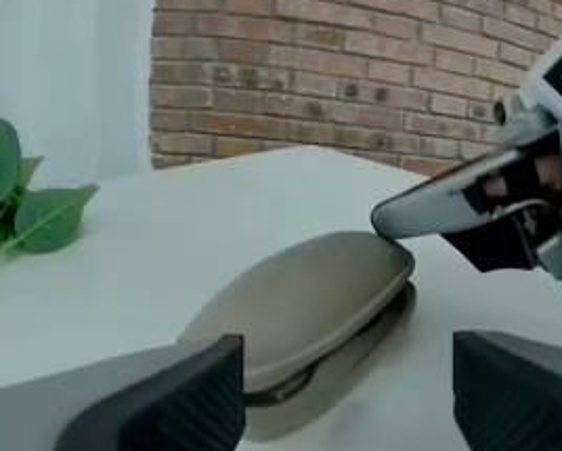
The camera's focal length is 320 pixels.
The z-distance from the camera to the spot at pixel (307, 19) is 66 centimeters.
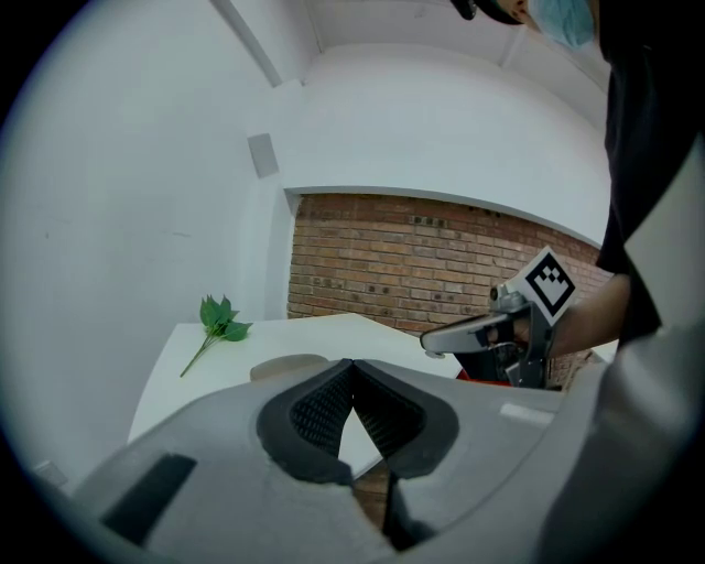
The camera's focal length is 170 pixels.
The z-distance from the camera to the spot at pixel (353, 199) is 92 centimeters.
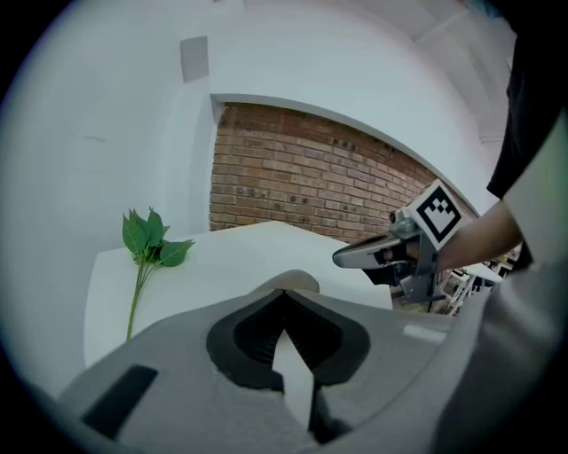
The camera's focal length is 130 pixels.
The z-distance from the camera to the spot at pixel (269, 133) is 69 centimeters.
